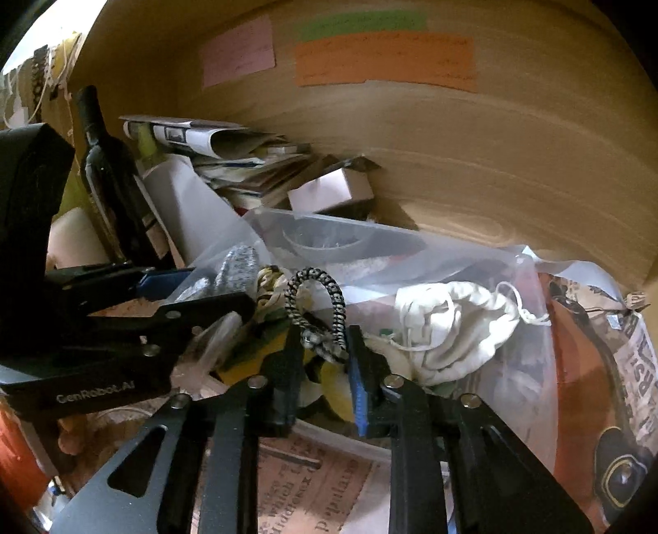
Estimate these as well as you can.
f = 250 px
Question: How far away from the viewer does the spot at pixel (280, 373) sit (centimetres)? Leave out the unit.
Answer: 8.4

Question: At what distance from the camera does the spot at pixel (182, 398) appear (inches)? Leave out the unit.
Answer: 2.6

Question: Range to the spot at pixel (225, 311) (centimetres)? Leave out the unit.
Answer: 12.4

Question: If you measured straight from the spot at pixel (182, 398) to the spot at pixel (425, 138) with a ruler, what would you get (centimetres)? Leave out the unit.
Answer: 29.0

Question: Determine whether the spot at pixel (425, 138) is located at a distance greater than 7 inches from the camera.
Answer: yes

